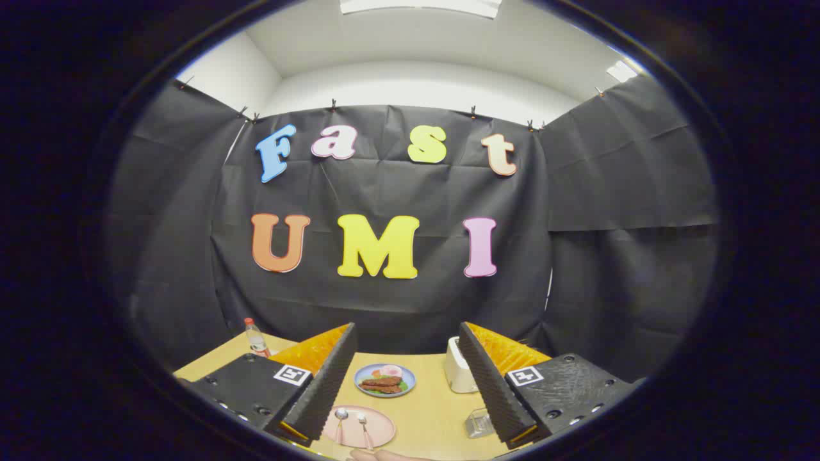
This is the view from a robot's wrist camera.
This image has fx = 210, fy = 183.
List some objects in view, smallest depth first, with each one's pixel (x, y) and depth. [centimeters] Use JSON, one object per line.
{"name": "white toaster", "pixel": [458, 374], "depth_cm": 45.1}
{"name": "orange letter", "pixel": [264, 224], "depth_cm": 78.9}
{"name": "blue letter", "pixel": [270, 148], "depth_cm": 81.2}
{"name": "yellow letter", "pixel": [396, 241], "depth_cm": 87.8}
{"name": "pink letter", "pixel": [337, 141], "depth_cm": 88.3}
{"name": "pink letter", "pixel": [479, 229], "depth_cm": 92.0}
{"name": "yellow letter", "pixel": [426, 146], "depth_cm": 94.3}
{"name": "orange letter", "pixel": [497, 146], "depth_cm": 96.4}

